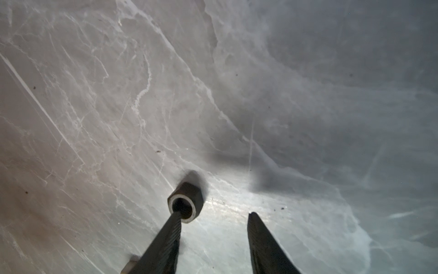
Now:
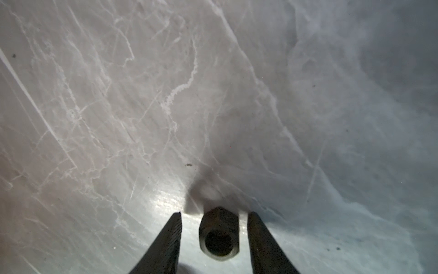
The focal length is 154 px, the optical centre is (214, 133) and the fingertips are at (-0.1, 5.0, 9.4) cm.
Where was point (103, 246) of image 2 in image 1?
[111, 222]
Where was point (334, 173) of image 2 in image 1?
[266, 144]
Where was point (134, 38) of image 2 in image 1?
[106, 61]
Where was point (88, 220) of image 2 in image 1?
[98, 203]
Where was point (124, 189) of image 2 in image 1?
[118, 176]
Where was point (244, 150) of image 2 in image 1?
[195, 134]
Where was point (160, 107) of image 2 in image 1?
[131, 110]
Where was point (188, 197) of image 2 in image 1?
[162, 177]
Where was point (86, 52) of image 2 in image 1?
[77, 77]
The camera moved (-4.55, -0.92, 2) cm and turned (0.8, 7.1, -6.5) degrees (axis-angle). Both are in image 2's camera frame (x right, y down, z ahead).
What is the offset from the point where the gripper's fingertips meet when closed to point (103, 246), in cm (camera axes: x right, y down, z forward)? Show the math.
In image 1: (111, 222)
Lens distortion: small
Corrected for the turn = (111, 222) rotated by (-0.8, -7.1, 6.5) degrees = (69, 220)
Shift in x = 69 - 103 = -34 px
Pixels from centre = 69 - 214 = -145 px
Depth = (focal length × move right - pixels from centre × move ahead) / shift = (154 × (-4.55) - (-145) × 2) / (-34) = (-700.7 - (-290)) / (-34) = -410.7 / (-34) = 12.1 cm
Right of the camera ≈ -8.7 cm
Down from the camera ≈ 8.4 cm
From the fingertips = (right, down, depth) - fingertips = (-8.7, 8.4, 12.1) - (-0.1, 5.0, 9.4) = (-8.6, 3.4, 2.7) cm
Is that point where the fingertips would close? no
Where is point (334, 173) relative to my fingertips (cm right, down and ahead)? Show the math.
In image 1: (266, 144)
Lens distortion: small
Corrected for the turn = (266, 144) rotated by (-0.8, -7.1, 6.5) degrees = (244, 150)
Shift in x = 244 - 334 = -90 px
Pixels from centre = 244 - 214 = 30 px
Depth = (focal length × move right - pixels from centre × move ahead) / shift = (154 × (-4.55) - 30 × 2) / (-90) = (-700.7 - 60) / (-90) = -760.7 / (-90) = 8.5 cm
Right of the camera = (x - centre x) × depth / focal length = (334 - 214) × 8.5 / 154 = 6.6 cm
Down from the camera = (y - centre y) × depth / focal length = (173 - 133) × 8.5 / 154 = 2.2 cm
From the fingertips = (right, down, depth) - fingertips = (6.6, 2.2, 8.5) - (-0.1, 5.0, 9.4) = (6.7, -2.8, -0.9) cm
Is that point where the fingertips would close? no
